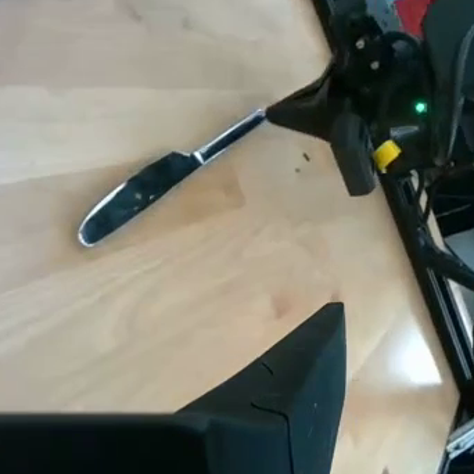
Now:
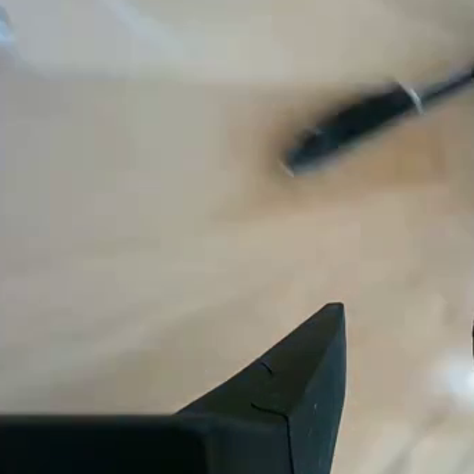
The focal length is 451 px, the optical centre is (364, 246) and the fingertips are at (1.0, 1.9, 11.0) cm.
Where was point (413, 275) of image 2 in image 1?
[229, 285]
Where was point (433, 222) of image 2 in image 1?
[242, 241]
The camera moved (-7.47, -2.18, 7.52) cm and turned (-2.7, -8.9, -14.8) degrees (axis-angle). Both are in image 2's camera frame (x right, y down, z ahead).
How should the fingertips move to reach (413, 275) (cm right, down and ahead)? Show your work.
Match in image 1: (229, 285)
Lens distortion: small
With the camera's turn undone = (229, 285) rotated by (2.7, 8.9, 14.8) degrees = (299, 237)
Shift in x = 299 - 413 = -114 px
Pixels from centre = 299 - 364 = -65 px
Depth = (focal length · move right - pixels from centre · move ahead) / shift = (451 · (-7.47) - (-65) · 7.52) / (-114) = (-3368.97 - (-488.8)) / (-114) = -2880.17 / (-114) = 25.3 cm
Right of the camera = (x - centre x) · depth / focal length = (413 - 364) · 25.3 / 451 = 2.7 cm
Down from the camera = (y - centre y) · depth / focal length = (275 - 246) · 25.3 / 451 = 1.6 cm
Offset = (right, down, depth) - fingertips = (2.7, 1.6, 25.3) - (1.0, 1.9, 11.0) = (1.7, -0.3, 14.3) cm
Would the fingertips close on that exact spot? no
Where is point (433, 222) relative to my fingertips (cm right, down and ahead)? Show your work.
Match in image 1: (242, 241)
Lens distortion: small
With the camera's turn undone = (242, 241) rotated by (2.7, 8.9, 14.8) degrees = (322, 199)
Shift in x = 322 - 433 = -111 px
Pixels from centre = 322 - 364 = -42 px
Depth = (focal length · move right - pixels from centre · move ahead) / shift = (451 · (-7.47) - (-42) · 7.52) / (-111) = (-3368.97 - (-315.84)) / (-111) = -3053.13 / (-111) = 27.5 cm
Right of the camera = (x - centre x) · depth / focal length = (433 - 364) · 27.5 / 451 = 4.2 cm
Down from the camera = (y - centre y) · depth / focal length = (222 - 246) · 27.5 / 451 = -1.5 cm
Offset = (right, down, depth) - fingertips = (4.2, -1.5, 27.5) - (1.0, 1.9, 11.0) = (3.2, -3.4, 16.5) cm
Would the fingertips close on that exact spot? no
